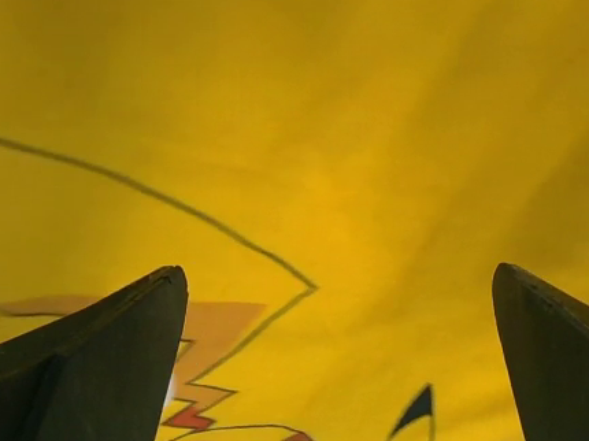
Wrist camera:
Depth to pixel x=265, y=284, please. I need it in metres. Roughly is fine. 0.26 metres.
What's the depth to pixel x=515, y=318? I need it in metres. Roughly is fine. 0.13 metres.
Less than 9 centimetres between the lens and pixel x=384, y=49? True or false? False.
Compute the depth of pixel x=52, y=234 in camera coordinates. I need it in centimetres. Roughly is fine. 23 centimetres.
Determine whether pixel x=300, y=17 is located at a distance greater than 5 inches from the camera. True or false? True.
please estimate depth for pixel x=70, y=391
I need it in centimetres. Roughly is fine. 9 centimetres.
